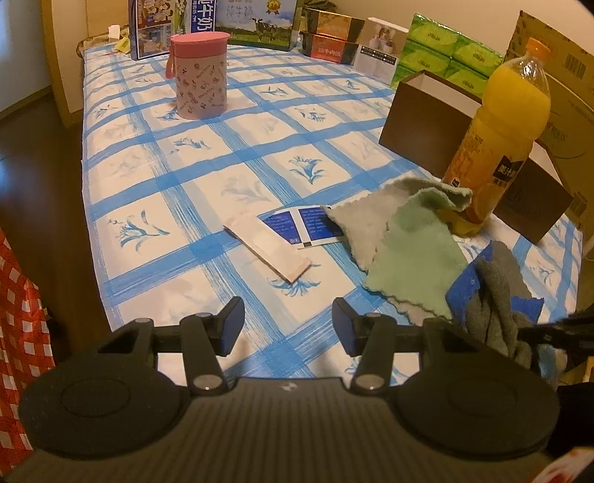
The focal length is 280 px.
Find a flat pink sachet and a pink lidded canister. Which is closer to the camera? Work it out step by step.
Flat pink sachet: pixel (267, 246), depth ≈ 26.1 cm
Pink lidded canister: pixel (200, 74), depth ≈ 35.6 cm
Depths: 26.1 < 35.6
Answer: flat pink sachet
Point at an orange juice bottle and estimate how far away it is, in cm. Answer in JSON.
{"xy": [501, 134], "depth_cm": 22.5}
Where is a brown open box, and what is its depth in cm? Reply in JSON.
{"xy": [438, 126], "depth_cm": 35.1}
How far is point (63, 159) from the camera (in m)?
1.08
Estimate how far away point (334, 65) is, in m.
0.73
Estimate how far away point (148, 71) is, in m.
0.56
